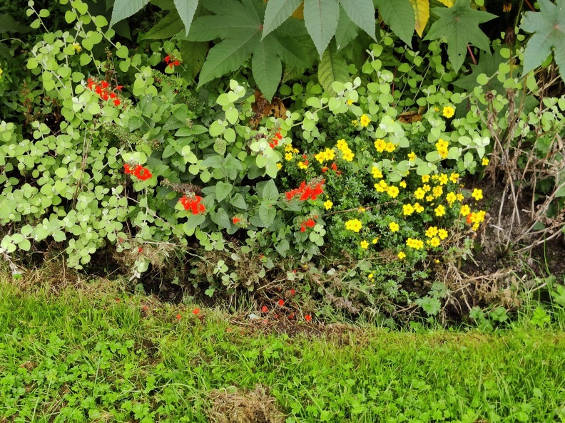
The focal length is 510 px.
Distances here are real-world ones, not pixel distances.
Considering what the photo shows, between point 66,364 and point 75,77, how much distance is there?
4.58 feet

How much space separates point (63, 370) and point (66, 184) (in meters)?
0.90

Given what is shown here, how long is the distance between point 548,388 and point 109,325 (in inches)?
73.2

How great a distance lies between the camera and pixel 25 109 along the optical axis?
9.07ft

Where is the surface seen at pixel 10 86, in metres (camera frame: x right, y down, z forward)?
(-1.52, -0.70, 2.86)

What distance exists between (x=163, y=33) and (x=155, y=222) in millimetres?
945

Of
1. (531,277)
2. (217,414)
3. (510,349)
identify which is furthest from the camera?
(531,277)

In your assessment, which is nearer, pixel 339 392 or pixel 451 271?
pixel 339 392

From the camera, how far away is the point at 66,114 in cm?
255

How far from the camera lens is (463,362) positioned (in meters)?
2.17

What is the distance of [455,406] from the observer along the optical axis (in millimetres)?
1984

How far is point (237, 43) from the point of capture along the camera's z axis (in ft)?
7.72

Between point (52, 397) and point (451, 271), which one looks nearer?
point (52, 397)

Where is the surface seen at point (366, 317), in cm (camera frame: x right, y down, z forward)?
(43, 54, 261)

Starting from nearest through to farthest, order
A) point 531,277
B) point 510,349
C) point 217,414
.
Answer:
point 217,414
point 510,349
point 531,277

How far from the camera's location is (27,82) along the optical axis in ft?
9.34

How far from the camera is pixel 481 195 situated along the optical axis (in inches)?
101

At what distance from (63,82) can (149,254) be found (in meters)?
1.00

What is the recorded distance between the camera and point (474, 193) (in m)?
2.54

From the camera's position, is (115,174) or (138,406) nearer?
(138,406)

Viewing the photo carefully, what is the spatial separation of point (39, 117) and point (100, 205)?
59 cm

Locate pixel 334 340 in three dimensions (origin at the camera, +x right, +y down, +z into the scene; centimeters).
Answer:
(24, 59, 235)

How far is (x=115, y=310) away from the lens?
7.91 ft
